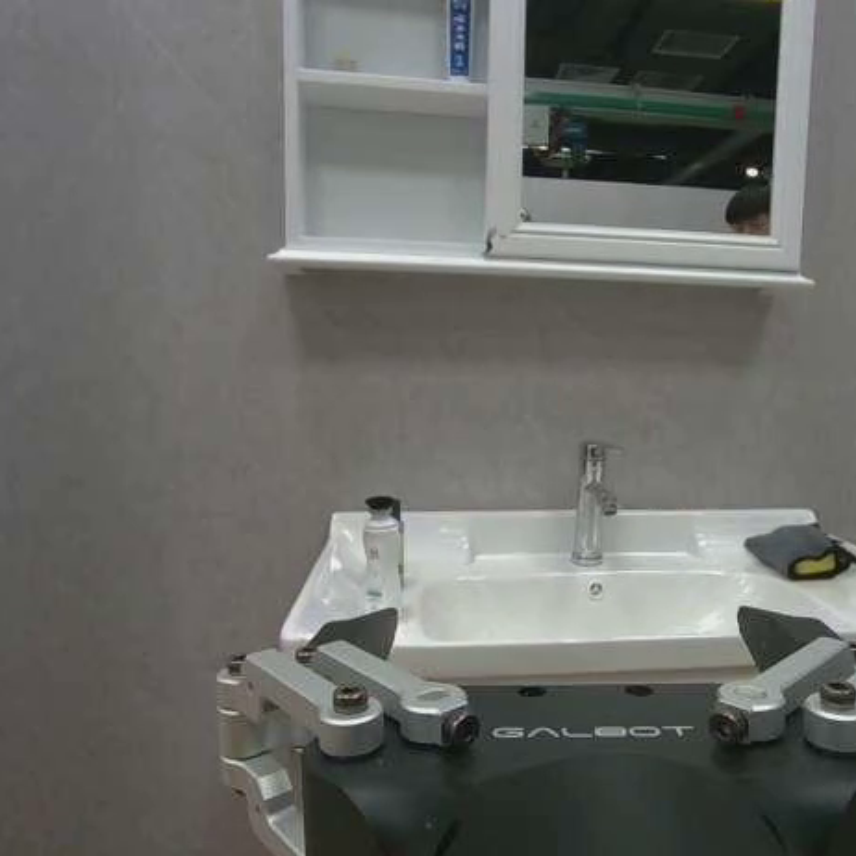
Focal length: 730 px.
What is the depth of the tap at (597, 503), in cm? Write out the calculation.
Real size ≈ 19.1 cm
Edges: (590, 565), (604, 443)
Size in the image = √((604 − 590)² + (565 − 443)²) = 123 px
Depth = focal length × real size / size in the image = 730 × 19.1 / 123 = 113.4 cm
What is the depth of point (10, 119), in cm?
99.7
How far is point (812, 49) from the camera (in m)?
1.160
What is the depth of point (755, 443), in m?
1.234
